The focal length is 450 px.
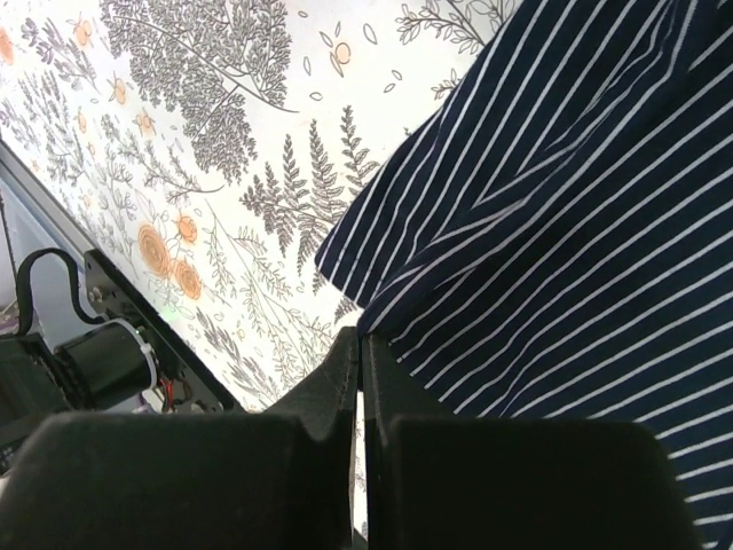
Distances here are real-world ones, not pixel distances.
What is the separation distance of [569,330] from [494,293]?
28mm

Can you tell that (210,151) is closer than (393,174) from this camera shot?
No

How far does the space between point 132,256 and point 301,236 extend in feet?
0.64

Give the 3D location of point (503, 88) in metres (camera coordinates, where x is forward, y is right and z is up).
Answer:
(0.140, 0.043, 0.060)

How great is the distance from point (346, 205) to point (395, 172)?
0.101 ft

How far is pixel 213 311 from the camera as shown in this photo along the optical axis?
296 millimetres

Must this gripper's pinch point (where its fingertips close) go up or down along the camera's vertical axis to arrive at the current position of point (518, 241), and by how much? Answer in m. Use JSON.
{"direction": "up", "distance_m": 0.032}

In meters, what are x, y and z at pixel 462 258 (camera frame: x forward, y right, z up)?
(0.157, 0.033, 0.008)

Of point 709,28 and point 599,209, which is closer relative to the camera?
point 709,28

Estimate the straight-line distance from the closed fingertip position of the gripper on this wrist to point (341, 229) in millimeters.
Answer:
61

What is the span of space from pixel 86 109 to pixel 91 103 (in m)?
0.01

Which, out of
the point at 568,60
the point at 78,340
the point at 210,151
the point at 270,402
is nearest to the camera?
the point at 568,60

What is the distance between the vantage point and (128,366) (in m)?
0.34

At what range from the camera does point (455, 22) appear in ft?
0.46

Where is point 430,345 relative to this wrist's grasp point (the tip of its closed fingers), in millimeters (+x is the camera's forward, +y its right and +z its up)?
(30, 26, -7)

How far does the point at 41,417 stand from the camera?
28.1 centimetres

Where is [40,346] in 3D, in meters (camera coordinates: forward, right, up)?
(0.316, -0.232, -0.047)

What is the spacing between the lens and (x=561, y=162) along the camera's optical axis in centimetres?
13.7

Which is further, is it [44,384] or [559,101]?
[44,384]

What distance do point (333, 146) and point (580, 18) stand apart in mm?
99

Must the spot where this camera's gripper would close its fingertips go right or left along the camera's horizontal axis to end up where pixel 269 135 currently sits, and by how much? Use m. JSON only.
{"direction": "left", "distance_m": 0.044}

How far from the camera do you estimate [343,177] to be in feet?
0.63

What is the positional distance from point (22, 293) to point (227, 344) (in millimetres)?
175

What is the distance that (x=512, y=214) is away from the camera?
148 mm

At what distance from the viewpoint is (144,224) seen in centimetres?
31.4

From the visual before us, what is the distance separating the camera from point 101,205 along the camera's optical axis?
1.145 feet

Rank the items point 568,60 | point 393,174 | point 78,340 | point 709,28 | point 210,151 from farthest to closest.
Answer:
point 78,340 > point 210,151 > point 393,174 > point 568,60 > point 709,28
